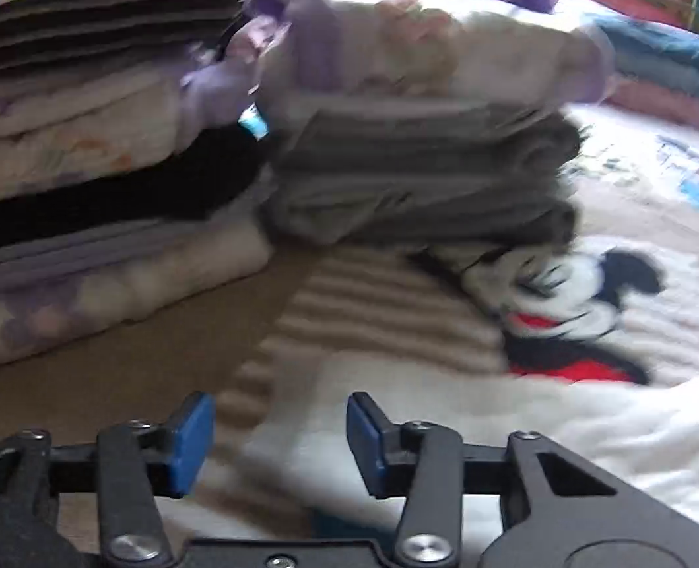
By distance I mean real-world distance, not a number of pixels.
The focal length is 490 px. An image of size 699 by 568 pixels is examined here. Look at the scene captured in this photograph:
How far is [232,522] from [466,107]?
0.290 m

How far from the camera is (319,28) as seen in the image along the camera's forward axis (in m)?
0.252

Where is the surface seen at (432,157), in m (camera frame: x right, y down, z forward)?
(0.062, -0.092, 0.352)

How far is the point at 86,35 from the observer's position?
196 millimetres

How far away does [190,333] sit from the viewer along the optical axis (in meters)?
0.255

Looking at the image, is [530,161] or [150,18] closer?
[150,18]

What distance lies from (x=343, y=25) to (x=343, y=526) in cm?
25.0

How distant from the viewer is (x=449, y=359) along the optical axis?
0.796ft

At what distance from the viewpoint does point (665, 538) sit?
57mm

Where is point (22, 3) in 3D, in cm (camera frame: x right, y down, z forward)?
(-15.0, -13.7, 16.7)

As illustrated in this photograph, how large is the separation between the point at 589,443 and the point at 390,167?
236 millimetres

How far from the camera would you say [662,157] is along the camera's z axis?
0.610 m

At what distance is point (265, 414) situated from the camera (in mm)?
208

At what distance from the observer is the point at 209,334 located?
256 mm

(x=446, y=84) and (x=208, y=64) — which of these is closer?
(x=208, y=64)

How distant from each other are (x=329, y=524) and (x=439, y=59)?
9.89 inches

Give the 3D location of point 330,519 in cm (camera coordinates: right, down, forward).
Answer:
(-0.5, 8.4, 16.2)

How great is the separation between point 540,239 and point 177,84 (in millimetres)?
279

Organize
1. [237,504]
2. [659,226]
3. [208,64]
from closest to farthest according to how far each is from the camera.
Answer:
[237,504] < [208,64] < [659,226]

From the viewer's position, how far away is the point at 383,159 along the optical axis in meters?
0.347

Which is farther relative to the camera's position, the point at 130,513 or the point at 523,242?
the point at 523,242

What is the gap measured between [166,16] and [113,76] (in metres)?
0.042

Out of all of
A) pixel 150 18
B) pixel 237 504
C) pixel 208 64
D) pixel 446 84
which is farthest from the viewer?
pixel 446 84
